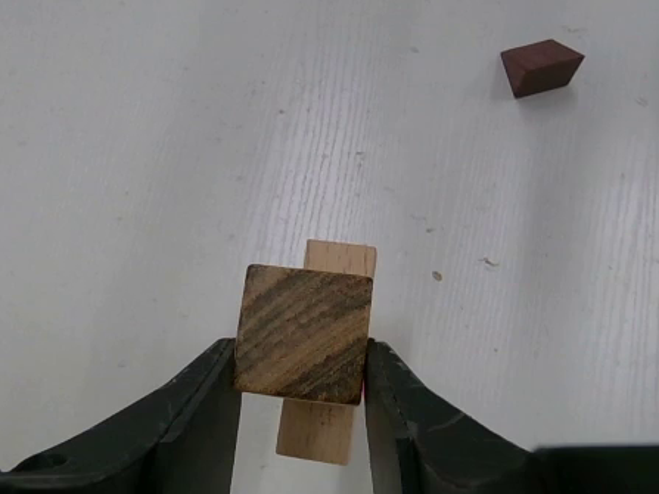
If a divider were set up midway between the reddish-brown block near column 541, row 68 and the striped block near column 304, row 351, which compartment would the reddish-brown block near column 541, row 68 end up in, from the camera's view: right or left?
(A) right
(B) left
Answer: A
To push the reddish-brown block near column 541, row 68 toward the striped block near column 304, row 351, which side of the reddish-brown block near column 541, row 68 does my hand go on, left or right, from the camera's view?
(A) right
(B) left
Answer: A
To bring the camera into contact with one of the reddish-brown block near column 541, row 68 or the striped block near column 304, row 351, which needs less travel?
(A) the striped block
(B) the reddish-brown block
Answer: A
